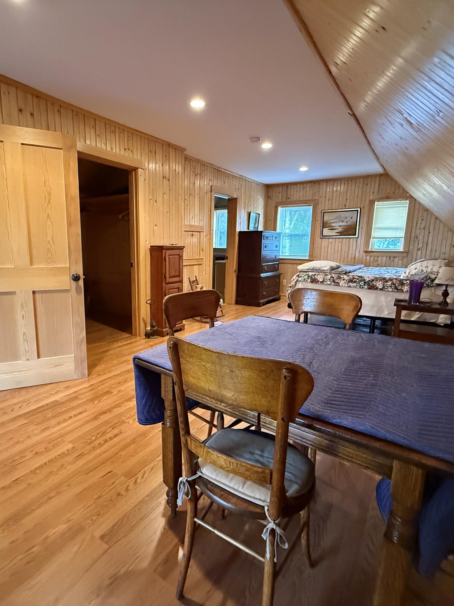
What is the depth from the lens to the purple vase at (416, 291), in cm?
398.5
